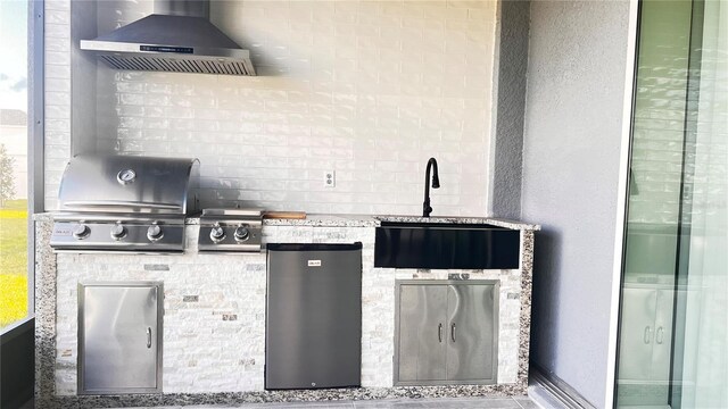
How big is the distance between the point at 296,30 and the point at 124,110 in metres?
1.24

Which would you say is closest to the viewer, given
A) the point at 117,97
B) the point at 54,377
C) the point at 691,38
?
the point at 691,38

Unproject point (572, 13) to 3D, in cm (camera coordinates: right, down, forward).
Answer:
(116, -106, 243)

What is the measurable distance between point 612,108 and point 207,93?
2.37 m

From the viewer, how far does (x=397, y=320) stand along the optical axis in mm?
2369

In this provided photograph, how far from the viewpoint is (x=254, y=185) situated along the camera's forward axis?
2.95 m

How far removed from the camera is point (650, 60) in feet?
6.07

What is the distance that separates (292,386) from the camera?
7.58 ft

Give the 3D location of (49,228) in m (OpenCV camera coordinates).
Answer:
(-1.54, 0.12, 2.15)

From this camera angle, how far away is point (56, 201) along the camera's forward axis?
2434 millimetres

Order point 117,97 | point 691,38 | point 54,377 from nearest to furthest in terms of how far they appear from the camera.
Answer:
point 691,38 → point 54,377 → point 117,97

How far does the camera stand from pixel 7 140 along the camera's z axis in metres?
2.20

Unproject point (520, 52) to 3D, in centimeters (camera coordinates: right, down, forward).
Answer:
(105, -102, 295)

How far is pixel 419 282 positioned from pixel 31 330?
6.72 ft

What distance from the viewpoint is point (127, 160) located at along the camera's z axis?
2.38m

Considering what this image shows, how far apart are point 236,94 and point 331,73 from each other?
655mm

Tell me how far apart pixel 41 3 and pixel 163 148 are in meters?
0.97

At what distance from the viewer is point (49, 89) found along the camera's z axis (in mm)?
2412

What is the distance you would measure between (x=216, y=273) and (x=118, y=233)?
1.63ft

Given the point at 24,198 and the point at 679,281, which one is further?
the point at 24,198

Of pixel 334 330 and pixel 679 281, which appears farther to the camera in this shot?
pixel 334 330

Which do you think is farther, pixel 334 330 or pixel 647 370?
pixel 334 330

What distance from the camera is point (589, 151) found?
223 cm
